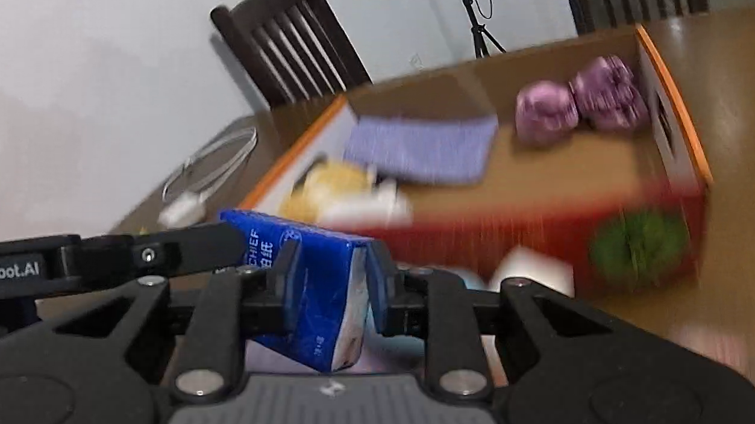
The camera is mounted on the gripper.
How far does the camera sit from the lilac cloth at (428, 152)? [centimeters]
40.3 centimeters
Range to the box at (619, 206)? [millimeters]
180 millimeters
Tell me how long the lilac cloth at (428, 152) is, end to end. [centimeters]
13.8 centimeters
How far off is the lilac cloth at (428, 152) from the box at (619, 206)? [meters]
0.230 meters
